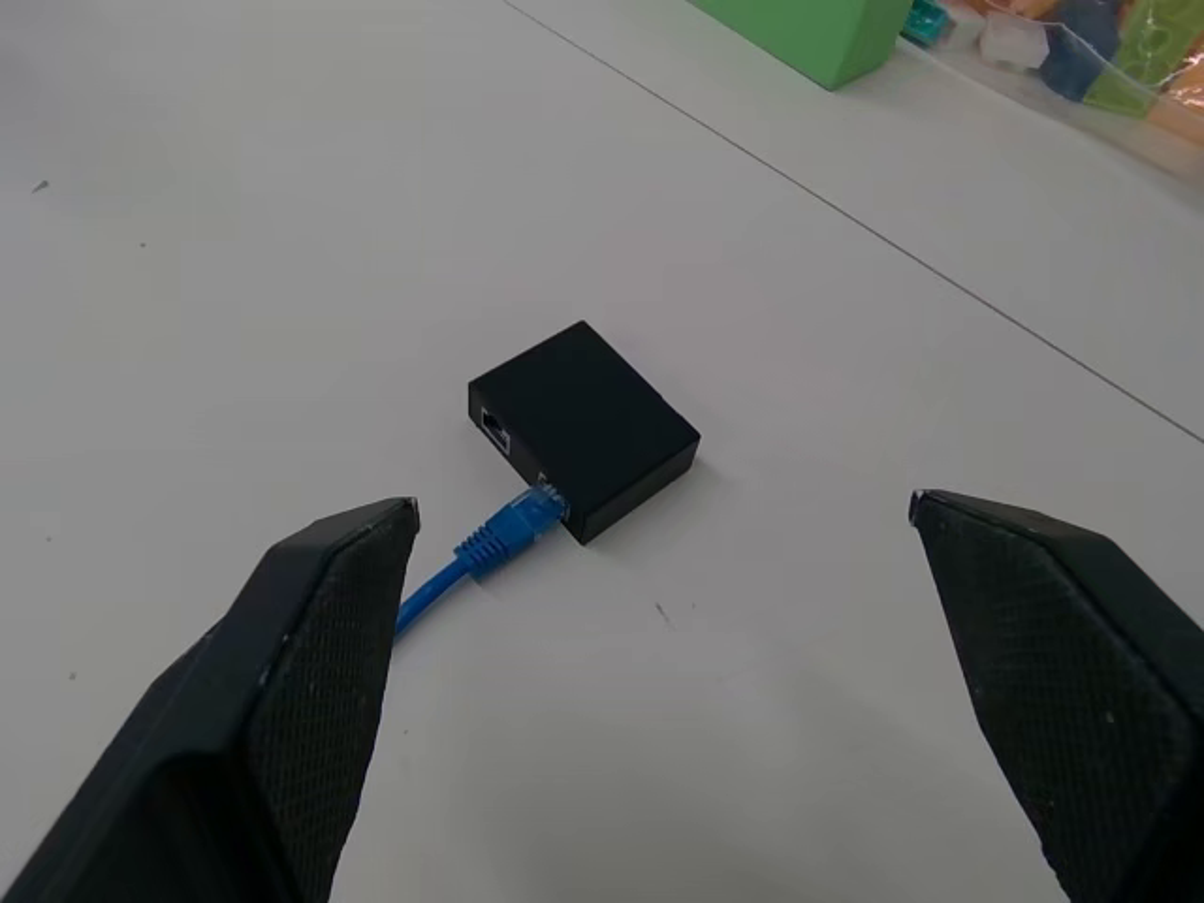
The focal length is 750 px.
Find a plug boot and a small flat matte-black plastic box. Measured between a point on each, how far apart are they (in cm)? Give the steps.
Plug boot: pixel (505, 531), depth ≈ 18.5 cm
Small flat matte-black plastic box: pixel (586, 452), depth ≈ 19.4 cm
Difference in the image plane ≈ 2.8 cm
Depth difference = 19.4 − 18.5 = 0.9 cm
Straight-line distance = √(difference in the image plane² + depth difference²) = √(2.8² + 0.9²) = 2.9 cm
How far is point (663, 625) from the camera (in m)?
0.19
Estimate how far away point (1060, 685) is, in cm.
7.1
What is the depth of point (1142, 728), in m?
0.06
